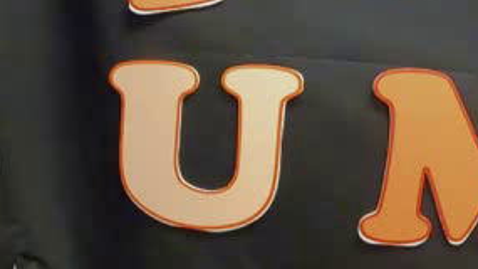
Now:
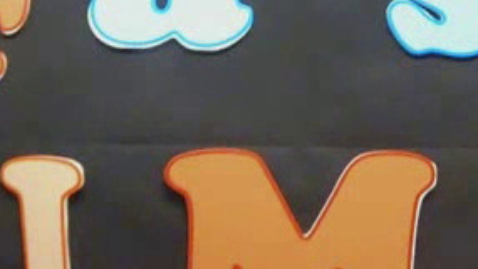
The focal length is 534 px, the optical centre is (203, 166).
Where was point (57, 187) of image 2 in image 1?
[278, 92]
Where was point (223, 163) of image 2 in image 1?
[421, 81]
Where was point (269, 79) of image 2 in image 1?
[454, 19]
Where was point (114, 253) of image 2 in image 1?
[316, 155]
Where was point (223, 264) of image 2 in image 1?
[415, 166]
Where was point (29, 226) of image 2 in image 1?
[245, 126]
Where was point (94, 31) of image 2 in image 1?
out of view
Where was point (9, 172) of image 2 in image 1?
[230, 77]
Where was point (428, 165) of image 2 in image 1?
out of view
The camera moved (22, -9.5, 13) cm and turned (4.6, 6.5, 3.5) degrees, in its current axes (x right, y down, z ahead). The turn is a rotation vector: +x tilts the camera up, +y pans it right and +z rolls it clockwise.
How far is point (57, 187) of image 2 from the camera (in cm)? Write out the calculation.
Same point in image 1: (278, 92)
Lens distortion: too large to triangulate
Depth ≈ 72.9 cm
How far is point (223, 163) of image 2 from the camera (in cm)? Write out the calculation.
Same point in image 1: (421, 81)
Lens distortion: too large to triangulate
Depth ≈ 71.5 cm
